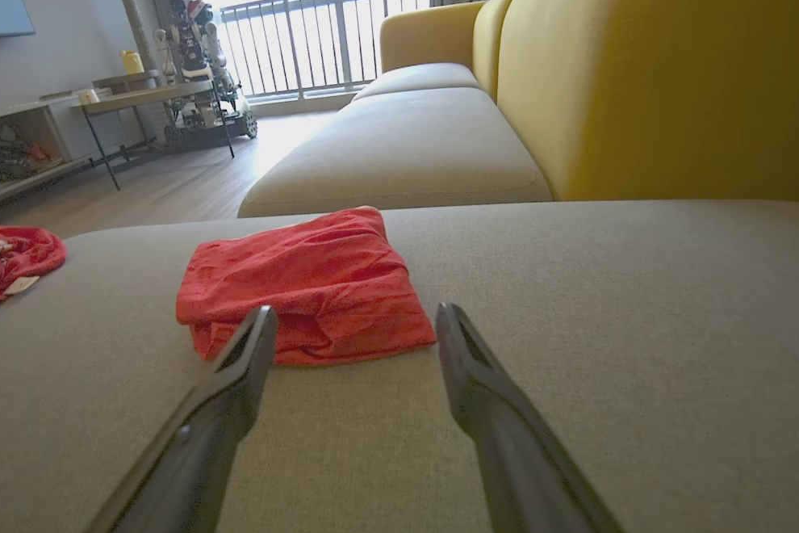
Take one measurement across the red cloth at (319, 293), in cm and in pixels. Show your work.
True size ≈ 15.3 cm
Endpoints: (189, 325), (407, 273)
Size in the image = √((407 - 189)² + (325 - 273)²) = 224 px
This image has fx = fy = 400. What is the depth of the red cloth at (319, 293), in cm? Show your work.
Depth = focal length × true size / size in the image = 400 × 15.3 / 224 = 27.3 cm
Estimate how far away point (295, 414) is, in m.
0.24
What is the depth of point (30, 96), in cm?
246.1
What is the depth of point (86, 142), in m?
2.46
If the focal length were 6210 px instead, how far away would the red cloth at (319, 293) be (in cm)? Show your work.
Depth = focal length × true size / size in the image = 6210 × 15.3 / 224 = 424.2 cm
